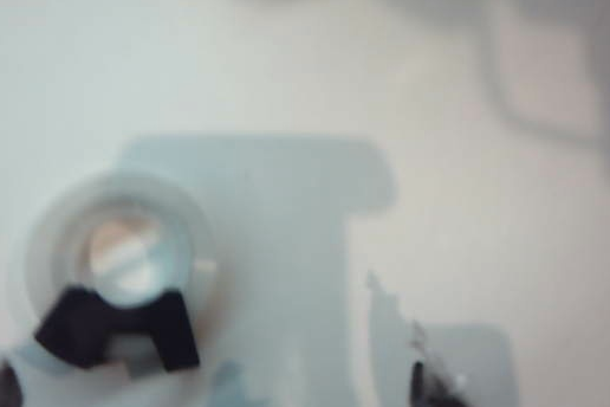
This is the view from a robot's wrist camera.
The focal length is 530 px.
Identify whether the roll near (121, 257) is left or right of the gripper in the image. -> My answer: left.
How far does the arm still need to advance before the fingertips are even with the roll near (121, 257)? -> Around 5.7 cm to go.
